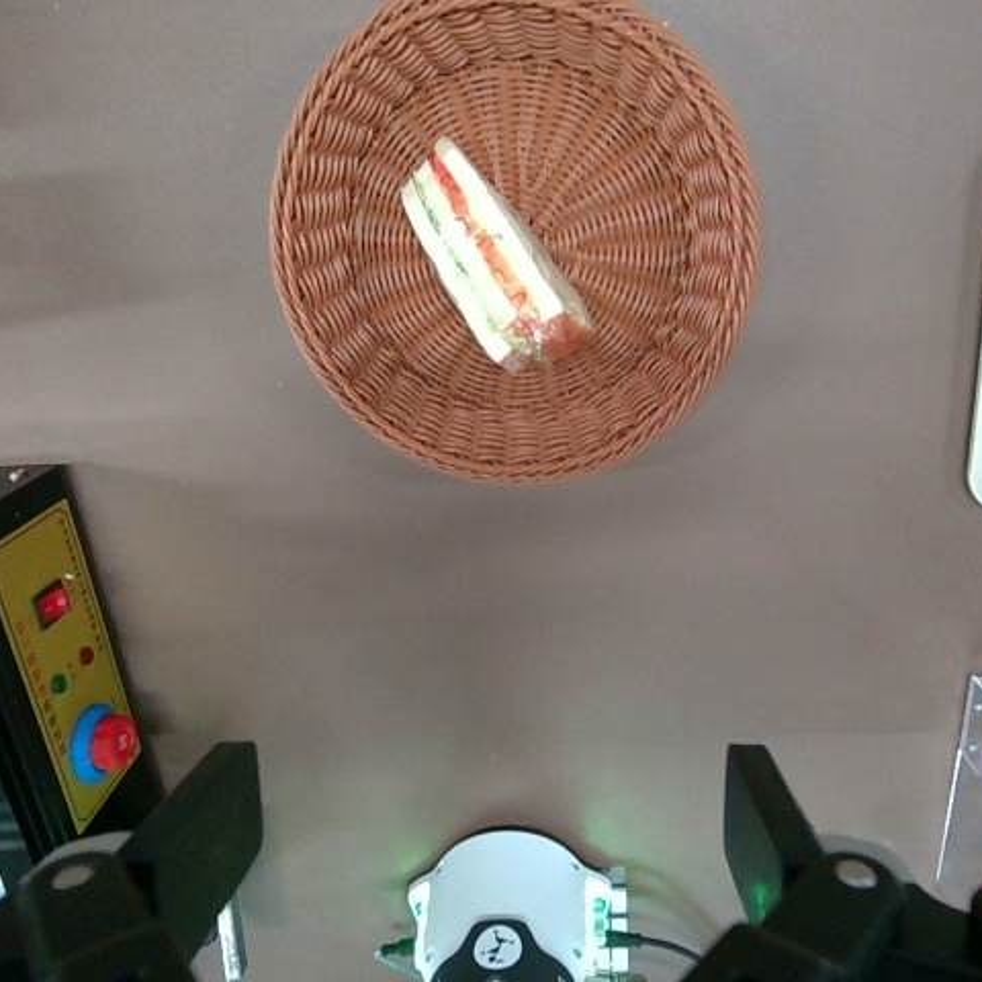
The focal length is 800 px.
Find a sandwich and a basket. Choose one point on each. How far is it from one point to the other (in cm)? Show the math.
Sandwich: pixel (494, 254), depth ≈ 43.6 cm
Basket: pixel (350, 359), depth ≈ 51.6 cm
Difference in the image plane ≈ 10.9 cm
Depth difference = 51.6 − 43.6 = 8.0 cm
Distance = √(difference in the image plane² + depth difference²) = √(10.9² + 8.0²) = 13.5 cm
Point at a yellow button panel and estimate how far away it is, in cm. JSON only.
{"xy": [64, 678], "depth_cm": 57.2}
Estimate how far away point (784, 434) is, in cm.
57.4
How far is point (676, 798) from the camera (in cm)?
70.2
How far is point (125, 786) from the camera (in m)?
0.646
